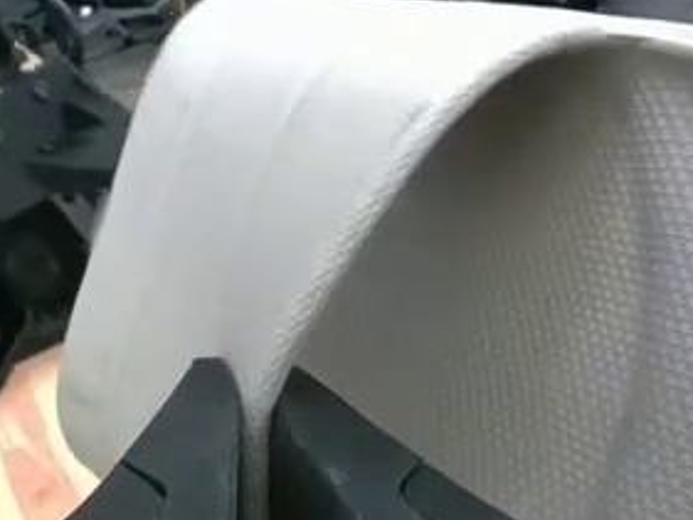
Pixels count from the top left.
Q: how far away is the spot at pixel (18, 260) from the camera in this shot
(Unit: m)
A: I'd estimate 0.279 meters.
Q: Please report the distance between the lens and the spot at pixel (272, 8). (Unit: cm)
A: Maybe 13.2 centimeters.
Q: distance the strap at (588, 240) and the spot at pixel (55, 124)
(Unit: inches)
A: Just about 7.0 inches.
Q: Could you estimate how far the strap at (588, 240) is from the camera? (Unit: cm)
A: Its depth is about 14.8 centimeters.
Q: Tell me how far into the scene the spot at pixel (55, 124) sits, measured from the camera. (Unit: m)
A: 0.253 meters or so.
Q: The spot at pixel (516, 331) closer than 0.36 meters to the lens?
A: yes
